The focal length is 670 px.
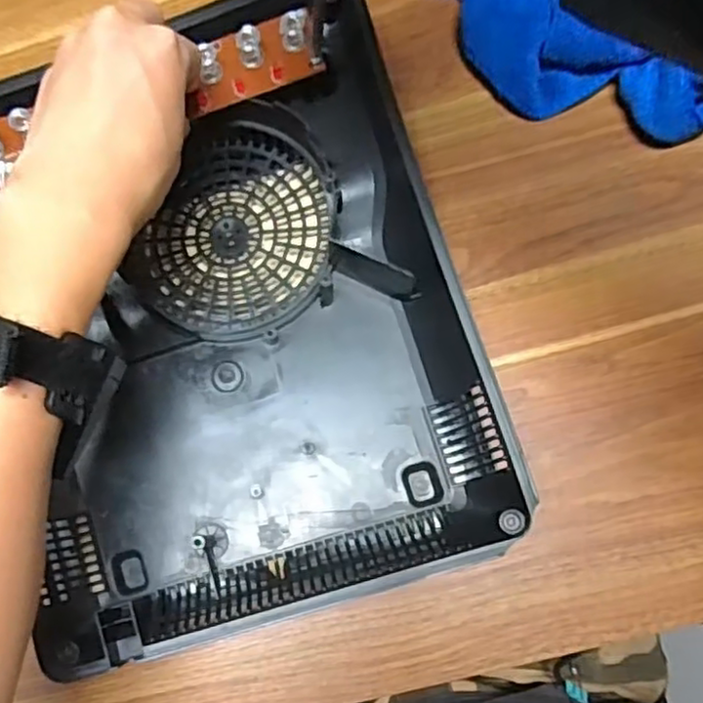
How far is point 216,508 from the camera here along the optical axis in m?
0.38

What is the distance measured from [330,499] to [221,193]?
0.20 m

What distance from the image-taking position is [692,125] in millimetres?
447

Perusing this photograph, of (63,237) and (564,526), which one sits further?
(564,526)

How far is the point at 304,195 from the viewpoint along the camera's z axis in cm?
43.2

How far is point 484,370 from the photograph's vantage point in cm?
36.3

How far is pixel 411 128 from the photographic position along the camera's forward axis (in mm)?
456

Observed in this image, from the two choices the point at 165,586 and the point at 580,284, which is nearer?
the point at 165,586

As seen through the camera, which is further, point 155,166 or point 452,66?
point 452,66

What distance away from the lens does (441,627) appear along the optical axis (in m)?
0.38

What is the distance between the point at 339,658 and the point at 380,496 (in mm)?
100

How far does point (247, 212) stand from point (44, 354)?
20.2 centimetres

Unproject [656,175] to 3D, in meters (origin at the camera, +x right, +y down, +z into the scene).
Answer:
(0.179, -0.099, 0.455)

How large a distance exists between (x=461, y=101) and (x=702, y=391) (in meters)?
0.23

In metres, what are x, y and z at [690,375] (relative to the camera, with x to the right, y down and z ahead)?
(0.195, 0.019, 0.423)

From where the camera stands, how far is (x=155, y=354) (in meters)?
0.40

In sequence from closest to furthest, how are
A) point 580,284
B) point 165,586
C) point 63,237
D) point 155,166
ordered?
point 63,237, point 155,166, point 165,586, point 580,284

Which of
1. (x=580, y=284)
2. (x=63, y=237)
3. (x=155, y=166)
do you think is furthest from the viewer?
(x=580, y=284)

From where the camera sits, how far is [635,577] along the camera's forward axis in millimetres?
388

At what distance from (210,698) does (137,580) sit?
0.08 meters

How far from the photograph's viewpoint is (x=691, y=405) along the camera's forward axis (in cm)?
41.9

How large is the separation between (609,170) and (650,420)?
153 mm

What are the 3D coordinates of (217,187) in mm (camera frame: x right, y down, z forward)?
(-85, -97, 432)
